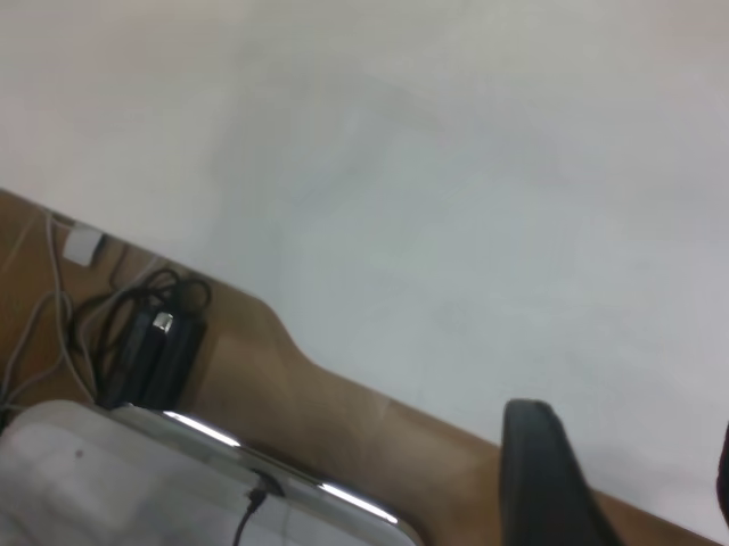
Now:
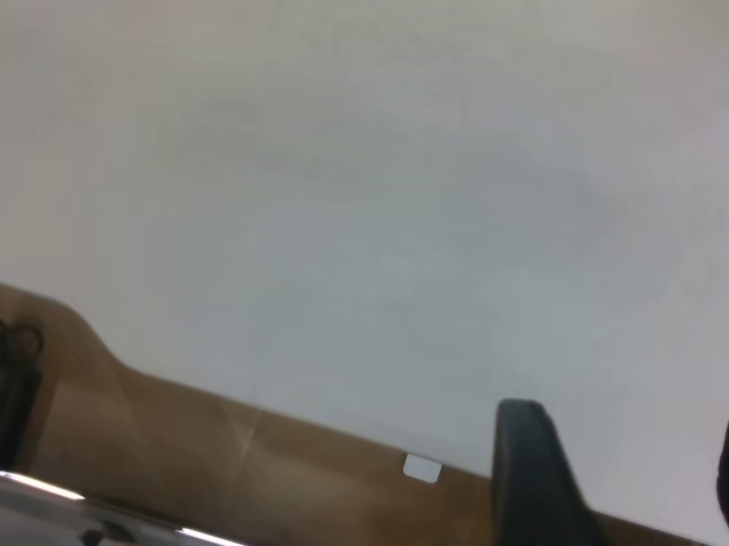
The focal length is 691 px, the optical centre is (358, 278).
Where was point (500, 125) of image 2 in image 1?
[692, 151]
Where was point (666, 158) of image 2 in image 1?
out of view
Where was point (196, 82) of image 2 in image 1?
[386, 98]
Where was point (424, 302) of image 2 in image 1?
[594, 328]
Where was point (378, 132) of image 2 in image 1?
[561, 153]
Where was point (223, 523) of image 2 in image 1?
[358, 482]
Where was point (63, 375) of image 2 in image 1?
[225, 327]
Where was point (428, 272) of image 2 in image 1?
[601, 299]
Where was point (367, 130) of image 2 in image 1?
[549, 150]
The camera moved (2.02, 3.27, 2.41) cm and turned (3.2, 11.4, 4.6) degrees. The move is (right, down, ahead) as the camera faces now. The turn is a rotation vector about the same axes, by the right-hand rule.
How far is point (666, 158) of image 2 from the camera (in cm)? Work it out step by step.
Match in image 1: out of view, so can't triangulate
Estimated depth ~ 44.9 cm
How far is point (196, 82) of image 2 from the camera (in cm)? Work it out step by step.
Match in image 1: (386, 98)
Lens distortion: small
With the camera's turn undone = (386, 98) rotated by (-3.2, -11.4, -4.6) degrees = (235, 140)
Disparity in y = 140 - 82 = 58 px
Pixels from centre = 140 - 278 = -138 px
Depth = (focal length * move down - pixels from centre * move ahead) / disparity = (691 * 3.27 - (-138) * 2.41) / 58 = (2259.57 - (-332.58)) / 58 = 2592.15 / 58 = 44.7 cm
